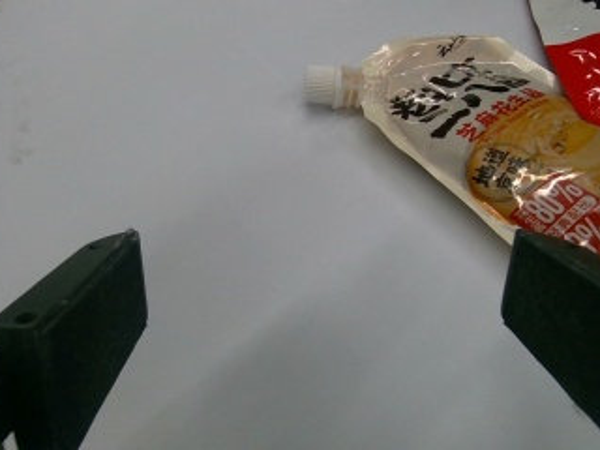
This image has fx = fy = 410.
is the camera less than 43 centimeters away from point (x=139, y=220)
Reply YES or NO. YES
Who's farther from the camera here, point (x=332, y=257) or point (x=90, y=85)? Point (x=90, y=85) is farther.
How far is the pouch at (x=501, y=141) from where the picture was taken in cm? Roughly 16.0 centimeters from the viewpoint.
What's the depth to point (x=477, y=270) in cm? Somewhere near 15.0 centimeters.
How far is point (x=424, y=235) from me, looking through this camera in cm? Depth: 15.9 centimeters.
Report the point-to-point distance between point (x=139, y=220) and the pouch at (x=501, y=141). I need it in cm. Approximately 15.1 centimeters.
